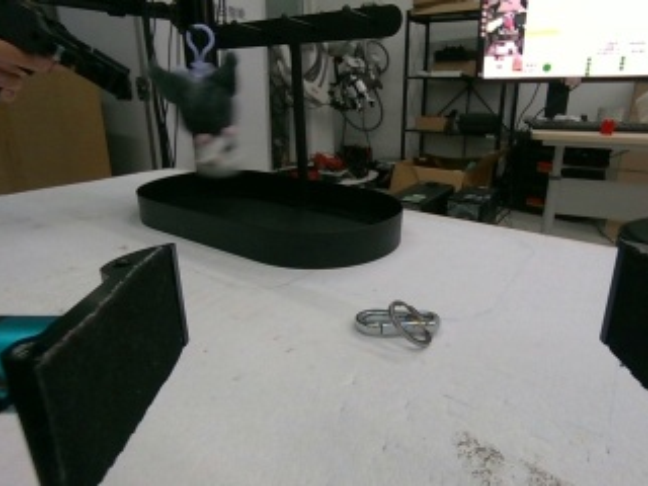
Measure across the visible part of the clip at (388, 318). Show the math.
True span ≈ 4.7 cm
Endpoints: (360, 312), (437, 329)
Span in pixels = sqrt((437 - 360)^2 + (329 - 312)^2) = 79 px
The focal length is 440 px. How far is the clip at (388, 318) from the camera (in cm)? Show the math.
Distance from the camera = focal length * true span / span in pixels = 440 * 4.7 / 79 = 26.2 cm
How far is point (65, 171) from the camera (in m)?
1.90
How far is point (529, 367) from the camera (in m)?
0.23
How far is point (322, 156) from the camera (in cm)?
321.7
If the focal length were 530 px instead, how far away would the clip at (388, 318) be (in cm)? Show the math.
Distance from the camera = focal length * true span / span in pixels = 530 * 4.7 / 79 = 31.5 cm
